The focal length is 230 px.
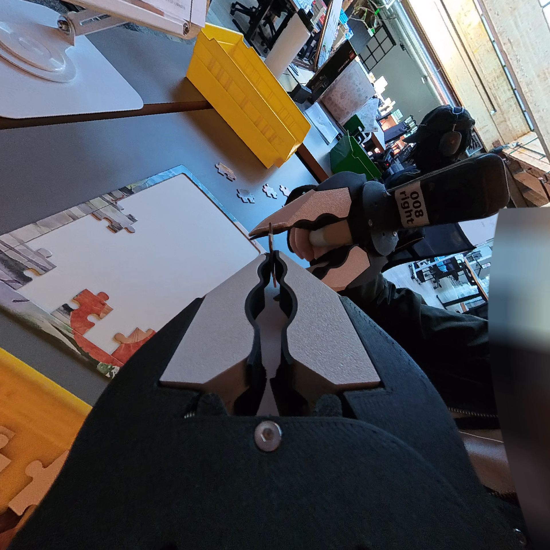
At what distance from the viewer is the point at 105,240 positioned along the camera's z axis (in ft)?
0.85

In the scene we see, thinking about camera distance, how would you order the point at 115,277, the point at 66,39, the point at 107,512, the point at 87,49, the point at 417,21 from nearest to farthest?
1. the point at 107,512
2. the point at 115,277
3. the point at 66,39
4. the point at 87,49
5. the point at 417,21

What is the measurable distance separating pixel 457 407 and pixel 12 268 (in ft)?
1.86

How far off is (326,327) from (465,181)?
173 mm

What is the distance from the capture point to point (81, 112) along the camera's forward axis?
0.30m

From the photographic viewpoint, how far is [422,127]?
0.99 m

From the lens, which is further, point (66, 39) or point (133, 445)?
point (66, 39)

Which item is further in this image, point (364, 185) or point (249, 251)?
point (249, 251)

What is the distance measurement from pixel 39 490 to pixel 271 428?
0.726 ft

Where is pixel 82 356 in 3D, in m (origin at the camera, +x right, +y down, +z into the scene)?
(-0.171, 0.072, 0.205)

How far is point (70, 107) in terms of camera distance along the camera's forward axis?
0.29 meters

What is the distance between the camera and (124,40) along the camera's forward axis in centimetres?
42.5

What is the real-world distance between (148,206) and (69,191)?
8.0cm

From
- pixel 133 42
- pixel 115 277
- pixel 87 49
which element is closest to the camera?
pixel 115 277

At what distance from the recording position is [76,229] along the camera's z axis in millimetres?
243

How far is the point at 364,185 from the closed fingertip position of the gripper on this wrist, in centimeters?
12.1

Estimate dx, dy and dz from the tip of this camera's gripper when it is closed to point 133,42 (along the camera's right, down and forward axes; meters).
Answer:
(-0.270, -0.430, 0.288)

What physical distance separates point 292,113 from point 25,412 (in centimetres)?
78.7

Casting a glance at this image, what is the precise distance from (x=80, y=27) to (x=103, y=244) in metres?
0.32

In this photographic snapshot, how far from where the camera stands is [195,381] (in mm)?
65

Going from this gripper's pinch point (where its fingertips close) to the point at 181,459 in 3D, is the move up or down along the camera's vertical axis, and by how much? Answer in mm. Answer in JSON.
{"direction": "down", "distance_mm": 52}

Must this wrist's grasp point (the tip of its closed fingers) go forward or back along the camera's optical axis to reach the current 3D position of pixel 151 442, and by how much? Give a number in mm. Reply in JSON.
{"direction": "back", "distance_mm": 103}

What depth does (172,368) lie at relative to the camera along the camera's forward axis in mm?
69

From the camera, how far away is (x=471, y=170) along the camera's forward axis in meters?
0.16

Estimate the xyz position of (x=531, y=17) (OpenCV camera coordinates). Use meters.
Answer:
(4.323, -4.342, 3.893)

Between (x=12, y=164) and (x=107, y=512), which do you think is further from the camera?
(x=12, y=164)

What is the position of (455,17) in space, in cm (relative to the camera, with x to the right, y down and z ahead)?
(358.5, -513.6, 459.5)
